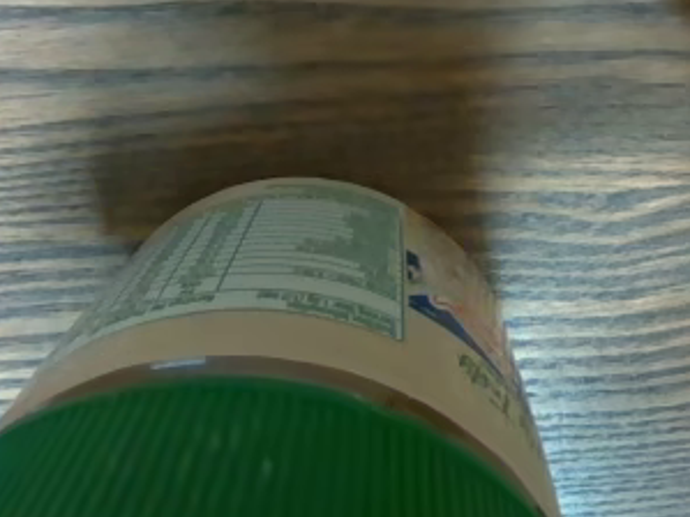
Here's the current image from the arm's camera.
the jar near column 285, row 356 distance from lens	69 mm
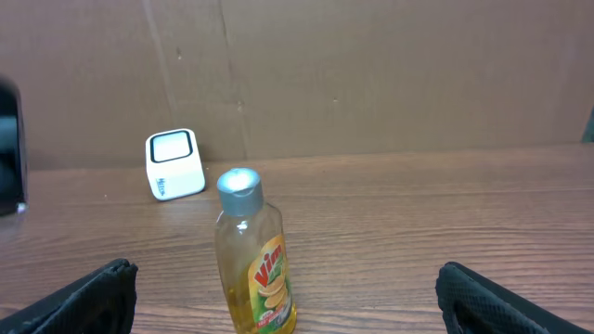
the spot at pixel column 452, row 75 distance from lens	546 mm
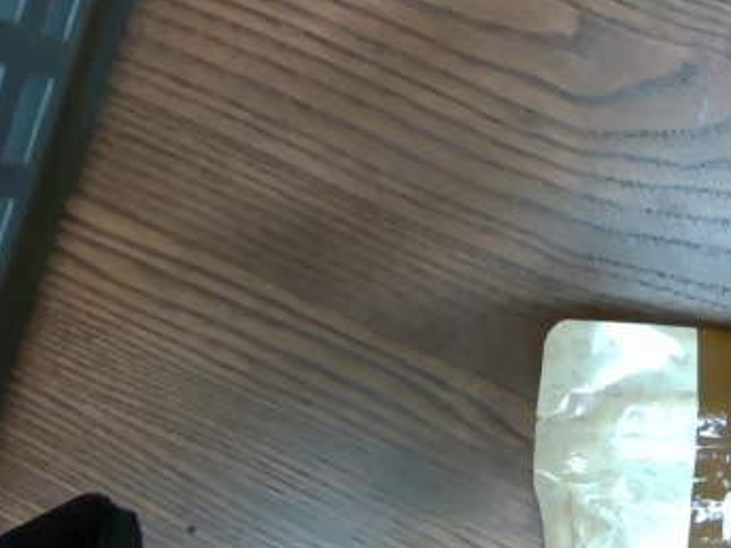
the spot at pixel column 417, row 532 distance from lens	242 mm
